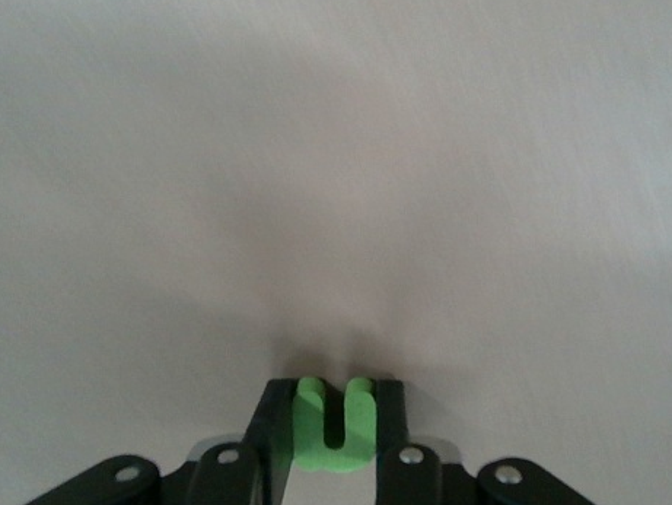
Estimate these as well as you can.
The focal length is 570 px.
Out of the surface at x=134, y=426 and the surface at x=474, y=199, the one further from the camera is the surface at x=134, y=426.
The surface at x=624, y=82 appears at a camera distance of 135 millimetres.
Relative to the camera, the surface at x=510, y=275 sits at a depth of 149 millimetres.
The surface at x=442, y=221 is at a depth of 147 millimetres.
Relative to the camera, the surface at x=484, y=310 sits at a depth of 152 millimetres.
The camera sees the surface at x=134, y=388 at a depth of 166 millimetres.
The surface at x=474, y=199 lies at a distance from the surface at x=484, y=310 of about 30 millimetres.
